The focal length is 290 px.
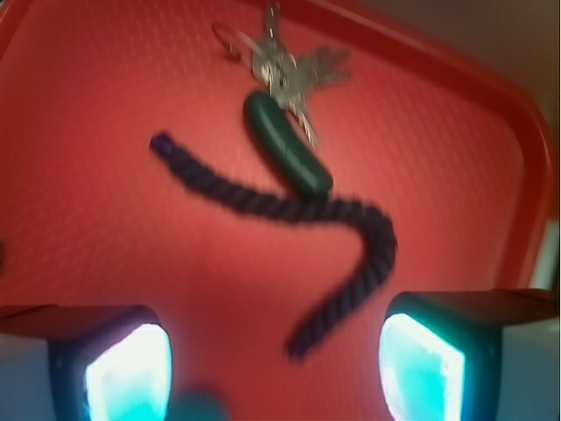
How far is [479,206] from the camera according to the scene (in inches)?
7.72

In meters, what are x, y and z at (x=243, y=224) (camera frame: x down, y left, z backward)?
(0.006, 0.015, -0.183)

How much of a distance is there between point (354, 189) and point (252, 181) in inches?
2.63

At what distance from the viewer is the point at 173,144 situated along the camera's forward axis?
0.558ft

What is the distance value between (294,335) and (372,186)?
11.0 cm

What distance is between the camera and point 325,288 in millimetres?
186

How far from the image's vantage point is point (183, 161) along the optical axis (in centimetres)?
16.7

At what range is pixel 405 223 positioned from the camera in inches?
7.53

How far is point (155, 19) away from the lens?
0.182m

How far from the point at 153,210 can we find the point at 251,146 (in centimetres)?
7.3

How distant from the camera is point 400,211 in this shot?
0.191 meters

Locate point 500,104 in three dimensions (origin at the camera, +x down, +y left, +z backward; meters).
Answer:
(-0.080, -0.170, -0.195)

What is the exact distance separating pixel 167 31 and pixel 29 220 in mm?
151

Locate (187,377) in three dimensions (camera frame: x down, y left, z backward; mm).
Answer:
(103, 50, -178)

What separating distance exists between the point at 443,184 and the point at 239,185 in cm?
13.9

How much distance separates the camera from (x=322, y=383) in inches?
7.25

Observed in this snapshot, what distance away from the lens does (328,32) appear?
19.0 cm

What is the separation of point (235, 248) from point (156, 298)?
5.8 cm
